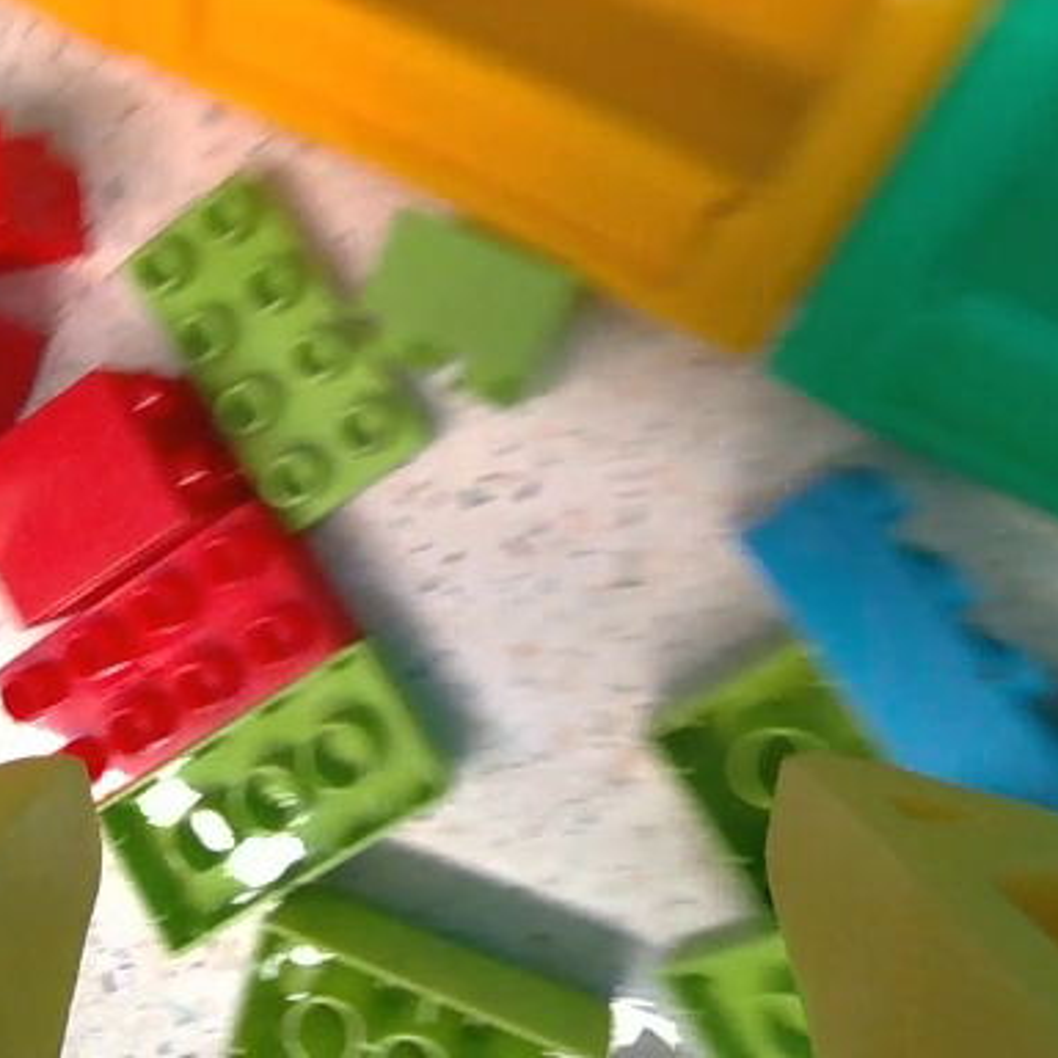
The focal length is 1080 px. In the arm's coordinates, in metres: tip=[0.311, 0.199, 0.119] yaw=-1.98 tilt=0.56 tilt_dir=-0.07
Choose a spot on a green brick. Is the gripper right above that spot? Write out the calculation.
Green brick: pixel (345, 976)
Spot straight below the gripper: (552, 633)
Error right in the picture ≈ -0.036 m
Error up in the picture ≈ -0.058 m
Picture right, in the arm's axes = (cos(yaw), sin(yaw)) = (cos(-1.98), sin(-1.98)) = (-0.398, -0.917)
Picture up, in the arm's axes = (-sin(yaw), cos(yaw)) = (0.917, -0.398)
Move = error right · picture right + error up · picture up = -0.036 · (-0.398, -0.917) + (-0.058) · (0.917, -0.398) = (-0.039, 0.056) m
New position = tip + move = (0.311, 0.199) + (-0.039, 0.056) = (0.272, 0.255) m
Distance to move = √((-0.039)² + 0.056²) = 0.068 m
Lined up (within 0.02 m)? 0.068 ≥ 0.02, so no
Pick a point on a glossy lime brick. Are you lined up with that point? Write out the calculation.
Glossy lime brick: pixel (315, 417)
Spot straight below the gripper: (552, 633)
Error right in the picture ≈ -0.042 m
Error up in the picture ≈ 0.041 m
Picture right, in the arm's axes = (cos(yaw), sin(yaw)) = (cos(-1.98), sin(-1.98)) = (-0.398, -0.917)
Picture up, in the arm's axes = (-sin(yaw), cos(yaw)) = (0.917, -0.398)
Move = error right · picture right + error up · picture up = -0.042 · (-0.398, -0.917) + 0.041 · (0.917, -0.398) = (0.054, 0.022) m
New position = tip + move = (0.311, 0.199) + (0.054, 0.022) = (0.365, 0.221) m
Distance to move = √(0.054² + 0.022²) = 0.058 m
Lined up (within 0.02 m)? 0.058 ≥ 0.02, so no
